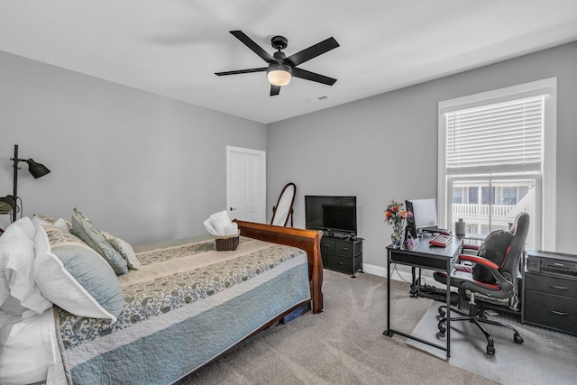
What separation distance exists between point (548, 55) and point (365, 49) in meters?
1.89

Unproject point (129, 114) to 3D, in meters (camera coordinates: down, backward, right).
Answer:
(-1.06, -3.46, -2.18)

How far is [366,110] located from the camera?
3934mm

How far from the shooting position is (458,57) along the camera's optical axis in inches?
107

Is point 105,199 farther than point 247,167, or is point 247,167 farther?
point 247,167

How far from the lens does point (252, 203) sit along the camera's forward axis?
5188 millimetres

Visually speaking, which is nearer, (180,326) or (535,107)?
(180,326)

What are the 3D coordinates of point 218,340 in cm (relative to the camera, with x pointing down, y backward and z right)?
(104, -177, -49)

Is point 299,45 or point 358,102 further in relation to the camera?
point 358,102

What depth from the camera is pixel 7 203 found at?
2285 mm

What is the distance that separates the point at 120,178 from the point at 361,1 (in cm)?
341

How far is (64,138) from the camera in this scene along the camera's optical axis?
9.68 ft

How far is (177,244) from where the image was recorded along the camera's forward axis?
2830 millimetres

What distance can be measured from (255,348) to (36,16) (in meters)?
3.27

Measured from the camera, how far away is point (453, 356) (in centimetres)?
199

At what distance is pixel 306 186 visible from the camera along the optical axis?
188 inches

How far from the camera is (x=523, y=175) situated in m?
2.75

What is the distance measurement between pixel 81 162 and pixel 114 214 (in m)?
0.73

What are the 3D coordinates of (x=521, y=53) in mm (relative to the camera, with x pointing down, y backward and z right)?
(-1464, -2662, 2458)

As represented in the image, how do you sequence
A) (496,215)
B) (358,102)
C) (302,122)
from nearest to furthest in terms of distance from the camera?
(496,215) → (358,102) → (302,122)

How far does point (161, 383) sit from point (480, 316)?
2.88 metres

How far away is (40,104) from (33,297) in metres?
2.64

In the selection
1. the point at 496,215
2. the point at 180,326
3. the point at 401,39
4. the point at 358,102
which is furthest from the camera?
the point at 358,102
